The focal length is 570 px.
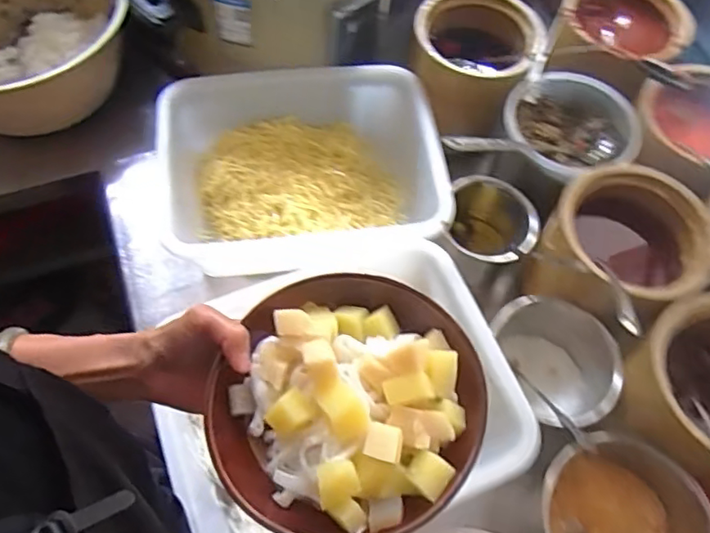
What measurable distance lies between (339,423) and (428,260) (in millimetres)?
301

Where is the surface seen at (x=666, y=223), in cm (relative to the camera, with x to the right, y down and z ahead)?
(34.9, -4.8, 64.5)

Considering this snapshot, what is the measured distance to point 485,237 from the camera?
0.783 meters

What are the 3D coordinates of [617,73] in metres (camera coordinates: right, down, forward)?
(0.328, -0.241, 0.718)

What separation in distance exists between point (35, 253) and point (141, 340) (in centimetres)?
72.0

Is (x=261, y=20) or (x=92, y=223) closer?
(x=261, y=20)

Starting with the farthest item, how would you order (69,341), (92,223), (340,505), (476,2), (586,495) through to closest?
(92,223), (476,2), (586,495), (69,341), (340,505)

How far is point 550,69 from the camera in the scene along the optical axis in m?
0.734

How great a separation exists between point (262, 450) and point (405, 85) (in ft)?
1.740

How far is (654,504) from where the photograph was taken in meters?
0.592

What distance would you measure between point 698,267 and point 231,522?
1.787 feet

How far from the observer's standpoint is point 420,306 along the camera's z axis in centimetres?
42.6

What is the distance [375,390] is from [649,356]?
33.2cm

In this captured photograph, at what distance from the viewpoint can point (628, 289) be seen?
1.879ft

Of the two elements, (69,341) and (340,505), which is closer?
(340,505)

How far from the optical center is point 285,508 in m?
0.369

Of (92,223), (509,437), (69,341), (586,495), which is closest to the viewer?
(69,341)

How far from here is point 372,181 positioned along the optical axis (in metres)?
0.802

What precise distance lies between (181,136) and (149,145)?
118 millimetres

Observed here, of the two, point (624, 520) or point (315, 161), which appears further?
point (315, 161)

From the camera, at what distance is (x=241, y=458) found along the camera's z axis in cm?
38.3

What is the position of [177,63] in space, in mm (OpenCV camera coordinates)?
(-288, -331, 935)

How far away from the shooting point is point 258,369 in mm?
406
